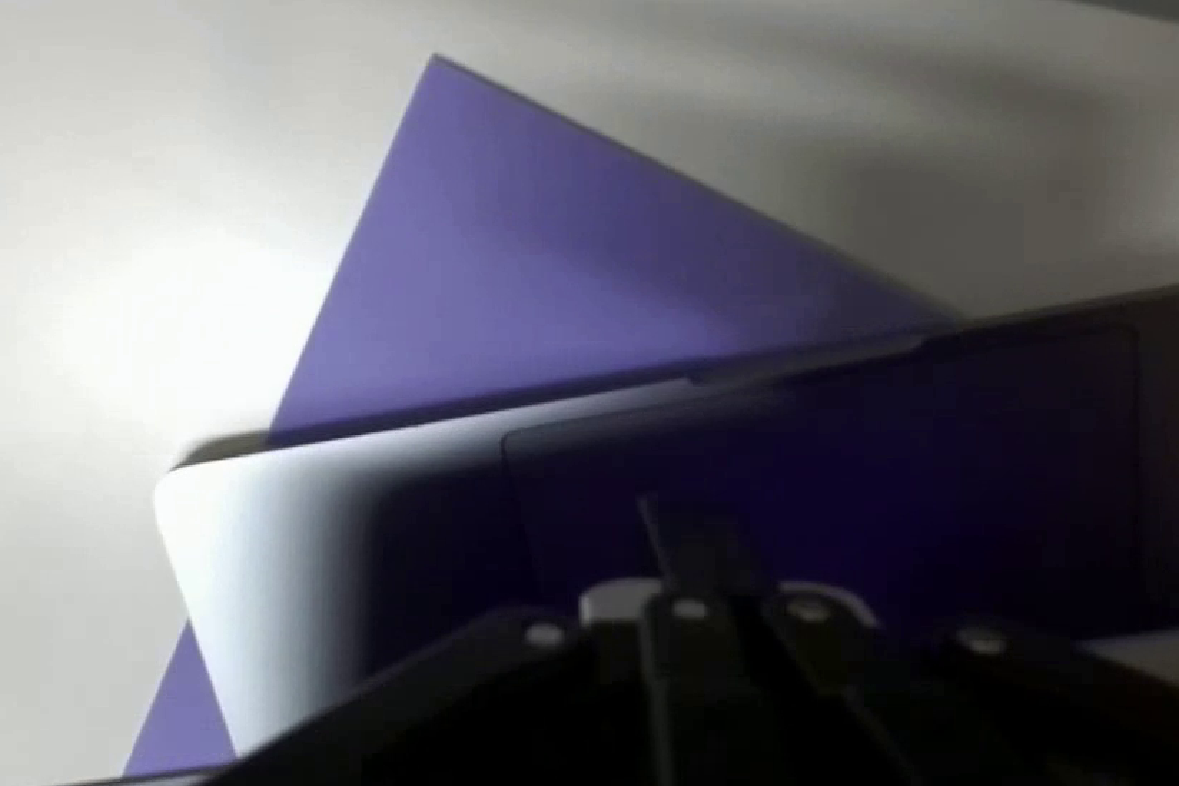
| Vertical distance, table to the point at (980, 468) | 0.6 inches |
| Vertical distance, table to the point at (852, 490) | 0.6 inches |
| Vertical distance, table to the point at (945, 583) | 0.7 inches |
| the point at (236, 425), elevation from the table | 0.0 inches |
